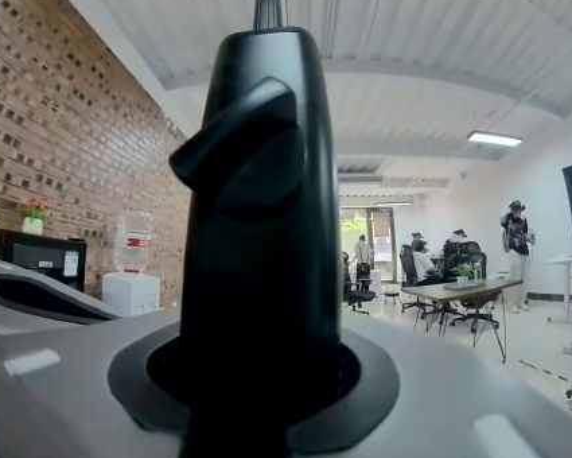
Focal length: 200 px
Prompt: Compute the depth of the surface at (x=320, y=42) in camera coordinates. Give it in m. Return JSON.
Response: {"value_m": 1.231}

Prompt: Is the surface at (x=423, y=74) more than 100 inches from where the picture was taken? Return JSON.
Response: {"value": false}

